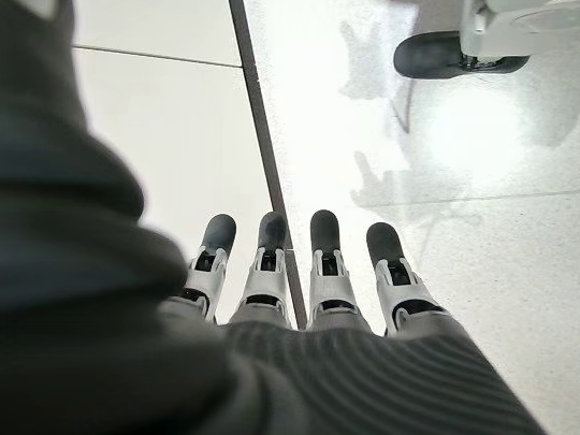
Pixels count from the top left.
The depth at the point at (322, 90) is 57.0 centimeters.
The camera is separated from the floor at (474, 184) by 53.7 centimeters.
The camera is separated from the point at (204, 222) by 42.5 centimeters.
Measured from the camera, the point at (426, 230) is 58.3 centimeters away.
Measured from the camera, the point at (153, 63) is 36.5 centimeters away.
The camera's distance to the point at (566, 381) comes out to 55.8 centimeters.
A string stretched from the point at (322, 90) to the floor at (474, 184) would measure 29.7 centimeters.
